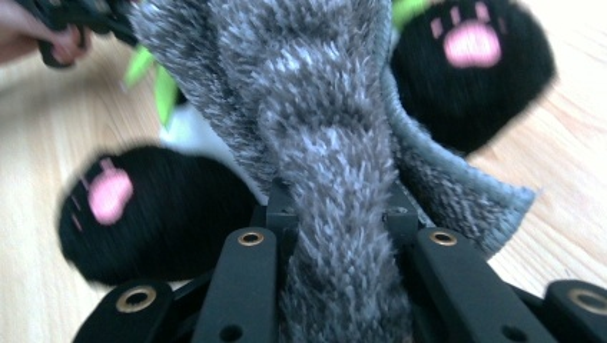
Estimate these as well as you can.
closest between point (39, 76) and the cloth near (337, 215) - the cloth near (337, 215)
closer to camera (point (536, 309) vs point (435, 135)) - point (536, 309)
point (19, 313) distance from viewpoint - 20 centimetres
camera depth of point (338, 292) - 7 centimetres
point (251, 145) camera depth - 10 centimetres
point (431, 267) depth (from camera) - 6 centimetres
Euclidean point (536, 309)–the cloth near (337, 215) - 4 centimetres
